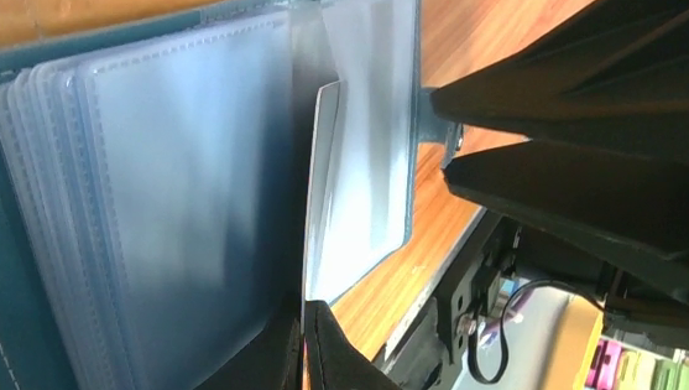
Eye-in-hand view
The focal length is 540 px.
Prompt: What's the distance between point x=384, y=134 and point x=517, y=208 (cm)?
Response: Around 4.8 cm, point to point.

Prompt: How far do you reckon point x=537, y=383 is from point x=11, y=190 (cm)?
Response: They're about 69.5 cm apart.

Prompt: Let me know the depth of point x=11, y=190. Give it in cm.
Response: Its depth is about 8.5 cm.

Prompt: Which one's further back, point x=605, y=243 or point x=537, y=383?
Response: Point x=537, y=383 is farther.

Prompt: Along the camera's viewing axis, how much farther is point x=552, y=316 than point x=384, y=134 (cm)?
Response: 48.5 cm more distance.

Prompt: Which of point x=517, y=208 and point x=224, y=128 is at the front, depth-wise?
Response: It looks like point x=224, y=128 is nearer.

